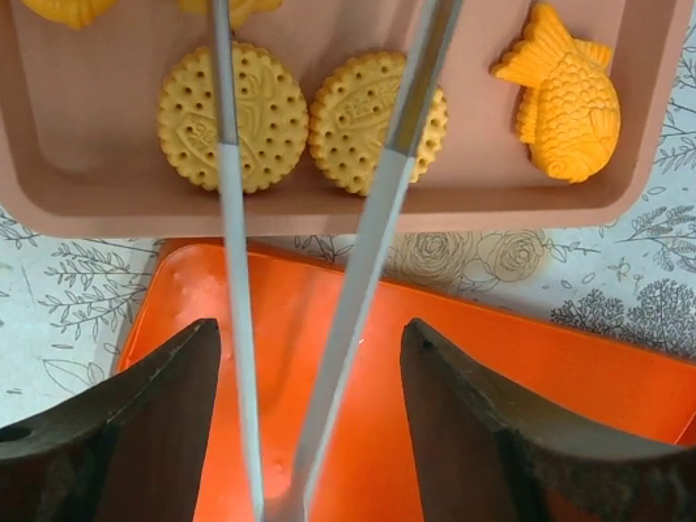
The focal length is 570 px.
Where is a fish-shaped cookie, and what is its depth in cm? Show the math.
Pixel: (568, 115)
Edges: (503, 57), (617, 139)
Span in the image = √((617 - 503)² + (139 - 57)²) = 140 px
True span ≈ 5.1 cm
Distance from the camera = focal length · true span / span in the image = 570 · 5.1 / 140 = 20.8 cm
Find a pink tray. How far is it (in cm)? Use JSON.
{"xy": [62, 82], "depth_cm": 17.3}
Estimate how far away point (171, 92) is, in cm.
17.2
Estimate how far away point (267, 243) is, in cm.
22.5
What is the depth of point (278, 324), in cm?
23.6
